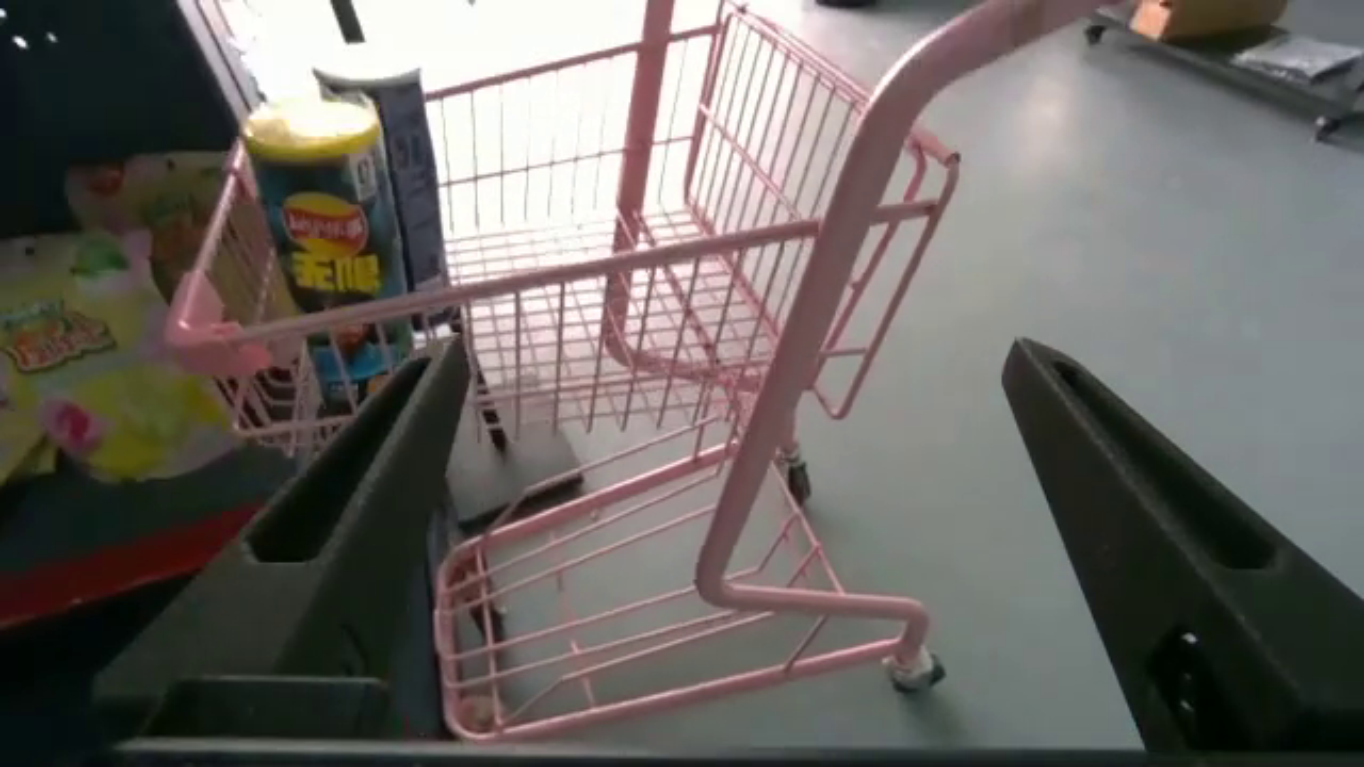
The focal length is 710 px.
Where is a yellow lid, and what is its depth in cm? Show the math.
Location: (310, 128)
Edges: (244, 129), (378, 129)
Apparent size = 378 - 244 = 134 px
True size ≈ 6.6 cm
Distance = focal length * true size / apparent size = 710 * 6.6 / 134 = 35.0 cm
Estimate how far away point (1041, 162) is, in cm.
198.2
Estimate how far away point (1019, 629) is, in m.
1.030
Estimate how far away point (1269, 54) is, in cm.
227.9
